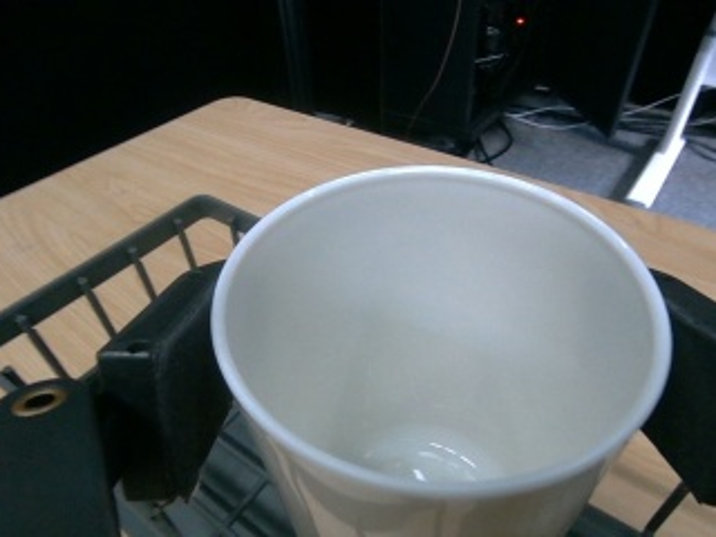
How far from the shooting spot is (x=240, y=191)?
38.4cm

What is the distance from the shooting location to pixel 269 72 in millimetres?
1350

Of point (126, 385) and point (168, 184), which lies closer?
point (126, 385)

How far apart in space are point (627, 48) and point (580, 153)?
38.4cm

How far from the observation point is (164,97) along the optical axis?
1146 millimetres

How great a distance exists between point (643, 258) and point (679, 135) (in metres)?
1.510

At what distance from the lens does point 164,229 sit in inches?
7.06

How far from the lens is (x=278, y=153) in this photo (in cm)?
42.9

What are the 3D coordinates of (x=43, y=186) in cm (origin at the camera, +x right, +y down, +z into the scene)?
(-25.6, -6.7, 40.0)

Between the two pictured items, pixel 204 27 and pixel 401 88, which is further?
pixel 401 88

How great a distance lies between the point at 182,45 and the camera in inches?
44.74

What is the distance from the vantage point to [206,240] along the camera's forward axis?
1.103ft

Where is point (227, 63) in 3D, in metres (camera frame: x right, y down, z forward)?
(-0.336, -0.527, 1.255)

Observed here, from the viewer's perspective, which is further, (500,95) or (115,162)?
(500,95)

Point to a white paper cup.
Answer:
(435, 359)

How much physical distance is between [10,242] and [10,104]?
2.407 ft

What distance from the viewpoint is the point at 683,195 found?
55.08 inches

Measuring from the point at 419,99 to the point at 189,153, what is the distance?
1.118 metres
